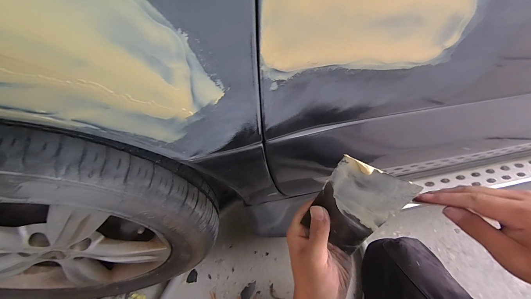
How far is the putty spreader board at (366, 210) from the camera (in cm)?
24.3
